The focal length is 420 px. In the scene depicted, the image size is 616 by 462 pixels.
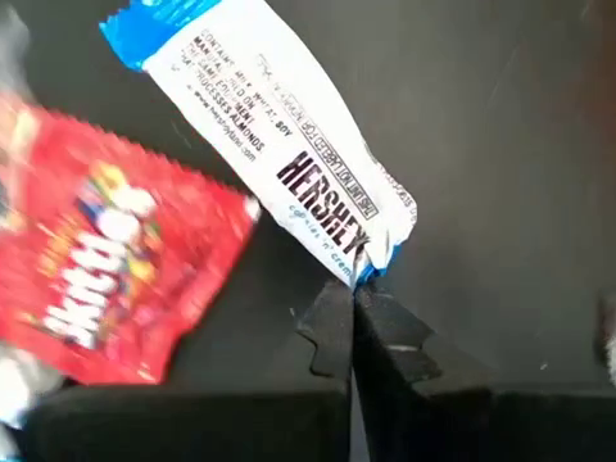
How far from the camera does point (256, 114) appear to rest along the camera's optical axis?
0.304 feet

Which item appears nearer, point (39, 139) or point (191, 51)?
point (191, 51)

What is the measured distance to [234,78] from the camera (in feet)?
0.296

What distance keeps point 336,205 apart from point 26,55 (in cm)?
12.0

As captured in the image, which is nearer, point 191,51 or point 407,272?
point 191,51

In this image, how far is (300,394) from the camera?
0.114 feet

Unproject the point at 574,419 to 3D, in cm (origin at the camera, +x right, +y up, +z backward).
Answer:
(2.2, -1.6, -3.4)

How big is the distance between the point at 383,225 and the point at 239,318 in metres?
0.069

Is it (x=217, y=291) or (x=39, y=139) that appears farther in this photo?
(x=217, y=291)

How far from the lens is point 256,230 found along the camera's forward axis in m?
0.144

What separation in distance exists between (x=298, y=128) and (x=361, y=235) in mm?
29

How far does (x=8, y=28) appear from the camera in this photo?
137mm

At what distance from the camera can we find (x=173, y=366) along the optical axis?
0.148 m

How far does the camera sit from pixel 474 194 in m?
0.143

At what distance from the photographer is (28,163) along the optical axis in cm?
12.4

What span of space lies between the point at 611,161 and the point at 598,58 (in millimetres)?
35

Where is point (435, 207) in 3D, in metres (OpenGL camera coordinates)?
(0.044, 0.008, -0.143)

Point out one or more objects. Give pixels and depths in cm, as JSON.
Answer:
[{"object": "slim white-and-blue candy bar", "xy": [275, 141], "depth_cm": 9.4}, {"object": "red crinkly packet", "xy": [96, 276], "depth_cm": 12.5}]
